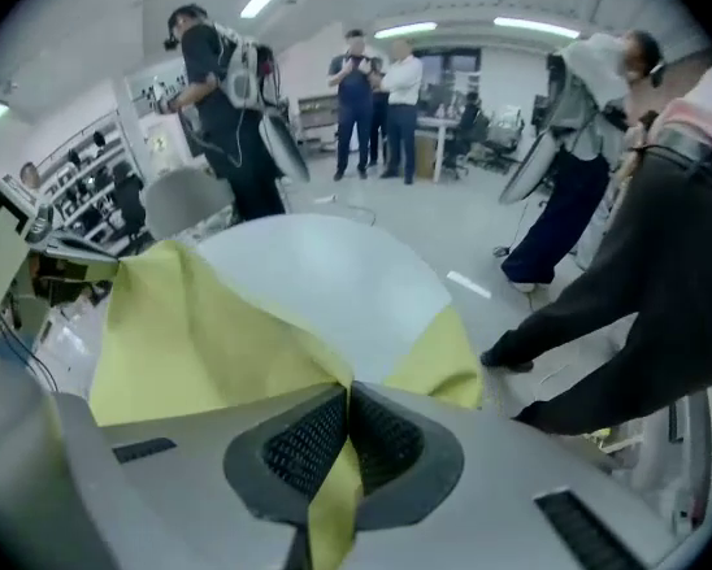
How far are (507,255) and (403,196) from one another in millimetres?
1214

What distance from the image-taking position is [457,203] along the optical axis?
1.816m

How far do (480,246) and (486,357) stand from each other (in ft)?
3.035

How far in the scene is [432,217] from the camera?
1624 mm

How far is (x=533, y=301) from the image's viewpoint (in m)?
0.932

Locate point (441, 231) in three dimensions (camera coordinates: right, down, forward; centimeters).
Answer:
(68.0, -42.6, 147.1)

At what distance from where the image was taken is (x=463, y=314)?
934 millimetres

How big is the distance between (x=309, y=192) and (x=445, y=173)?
1936 millimetres

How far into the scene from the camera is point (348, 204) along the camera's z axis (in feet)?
6.159

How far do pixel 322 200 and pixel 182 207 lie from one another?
148.8 centimetres

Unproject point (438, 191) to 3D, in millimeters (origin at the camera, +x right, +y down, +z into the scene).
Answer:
(947, -1073, 2036)

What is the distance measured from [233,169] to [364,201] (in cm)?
133.4

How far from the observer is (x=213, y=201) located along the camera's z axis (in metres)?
0.760

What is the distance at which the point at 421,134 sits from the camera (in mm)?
1996

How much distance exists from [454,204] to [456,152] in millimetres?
1074

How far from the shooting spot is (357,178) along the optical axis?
2421 mm

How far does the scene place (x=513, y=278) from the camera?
1.003 meters

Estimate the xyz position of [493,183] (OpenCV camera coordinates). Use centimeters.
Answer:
(193.7, -143.2, 226.9)
